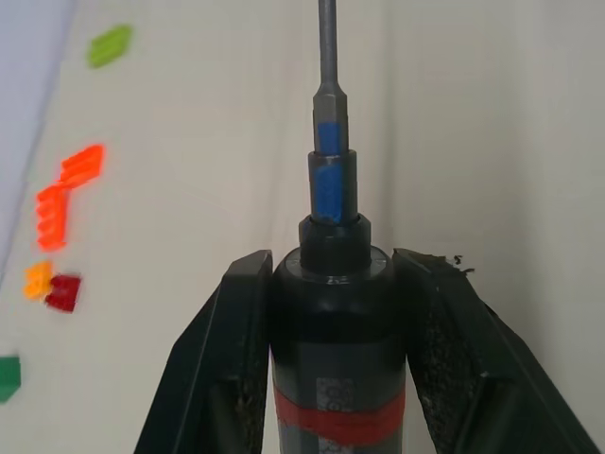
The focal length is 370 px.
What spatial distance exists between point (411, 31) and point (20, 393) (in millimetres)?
442

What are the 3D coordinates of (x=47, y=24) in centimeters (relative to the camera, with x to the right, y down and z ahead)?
(-34.1, -27.5, 49.2)

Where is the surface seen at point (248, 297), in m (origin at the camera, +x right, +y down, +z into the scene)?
(-0.011, 0.013, 0.073)

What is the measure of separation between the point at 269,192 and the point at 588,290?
160 millimetres

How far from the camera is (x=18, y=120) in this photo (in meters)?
0.462

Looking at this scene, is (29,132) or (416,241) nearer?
(416,241)

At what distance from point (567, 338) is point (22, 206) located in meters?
0.558

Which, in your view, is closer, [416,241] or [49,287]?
[416,241]

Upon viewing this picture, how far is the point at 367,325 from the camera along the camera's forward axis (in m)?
0.077

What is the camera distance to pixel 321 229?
81 mm

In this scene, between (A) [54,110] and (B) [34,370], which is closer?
(B) [34,370]

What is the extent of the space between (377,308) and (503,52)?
15.1cm

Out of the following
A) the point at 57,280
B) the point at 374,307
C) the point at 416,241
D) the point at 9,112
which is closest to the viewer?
the point at 374,307

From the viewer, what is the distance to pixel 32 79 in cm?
47.6

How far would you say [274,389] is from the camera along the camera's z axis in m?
0.094

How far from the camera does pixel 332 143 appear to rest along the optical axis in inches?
2.99

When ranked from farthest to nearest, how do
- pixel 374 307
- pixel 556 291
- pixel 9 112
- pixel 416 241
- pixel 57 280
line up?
pixel 9 112, pixel 57 280, pixel 416 241, pixel 556 291, pixel 374 307

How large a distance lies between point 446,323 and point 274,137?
189mm

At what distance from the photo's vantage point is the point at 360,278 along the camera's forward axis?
3.14 inches

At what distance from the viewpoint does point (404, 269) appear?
87mm

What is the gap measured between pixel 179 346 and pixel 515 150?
0.152 m

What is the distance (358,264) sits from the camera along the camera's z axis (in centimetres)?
8.1

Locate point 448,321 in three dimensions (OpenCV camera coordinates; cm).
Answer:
(2.6, 1.6, 6.5)
